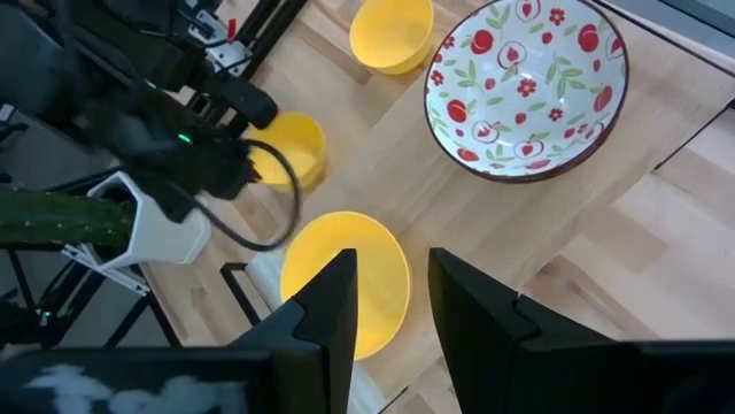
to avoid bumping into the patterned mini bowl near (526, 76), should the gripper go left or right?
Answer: Left
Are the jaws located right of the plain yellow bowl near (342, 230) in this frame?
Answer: Yes
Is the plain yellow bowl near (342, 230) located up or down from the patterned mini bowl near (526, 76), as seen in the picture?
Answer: Down
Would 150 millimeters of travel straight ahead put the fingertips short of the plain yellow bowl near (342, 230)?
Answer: Yes
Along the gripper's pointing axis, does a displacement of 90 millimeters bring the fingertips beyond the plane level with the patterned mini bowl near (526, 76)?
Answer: No
